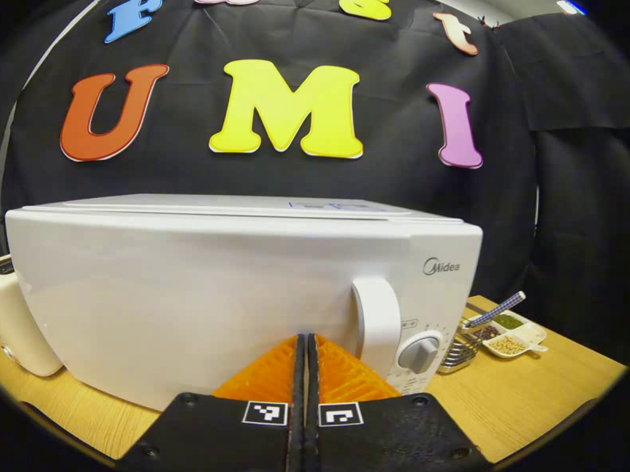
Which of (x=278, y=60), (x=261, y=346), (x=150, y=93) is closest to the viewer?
(x=261, y=346)

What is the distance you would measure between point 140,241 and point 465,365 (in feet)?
1.36

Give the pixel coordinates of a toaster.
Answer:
(5,312)

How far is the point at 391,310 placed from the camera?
12.2 centimetres

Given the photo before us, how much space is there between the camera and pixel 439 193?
60.0cm

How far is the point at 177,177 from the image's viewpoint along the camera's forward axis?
1.584ft

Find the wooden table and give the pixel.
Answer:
(525, 395)

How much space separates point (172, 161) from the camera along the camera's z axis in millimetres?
474

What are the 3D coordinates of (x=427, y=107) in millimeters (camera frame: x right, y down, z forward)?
(308, -395, 558)

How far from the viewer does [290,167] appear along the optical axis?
0.53 meters

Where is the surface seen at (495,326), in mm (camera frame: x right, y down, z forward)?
(338, 198, 359)

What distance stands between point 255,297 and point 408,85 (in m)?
0.72

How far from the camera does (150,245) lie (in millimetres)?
112

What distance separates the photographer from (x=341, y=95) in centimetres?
53.1

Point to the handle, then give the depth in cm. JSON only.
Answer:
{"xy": [376, 324], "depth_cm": 11.7}

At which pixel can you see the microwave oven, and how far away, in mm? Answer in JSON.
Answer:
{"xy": [223, 292], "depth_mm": 124}

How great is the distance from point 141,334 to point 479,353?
0.44m

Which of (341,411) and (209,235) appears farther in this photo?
(209,235)

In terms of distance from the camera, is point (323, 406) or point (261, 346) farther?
point (261, 346)

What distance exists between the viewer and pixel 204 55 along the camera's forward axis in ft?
1.45

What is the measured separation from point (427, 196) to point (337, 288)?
21.81 inches
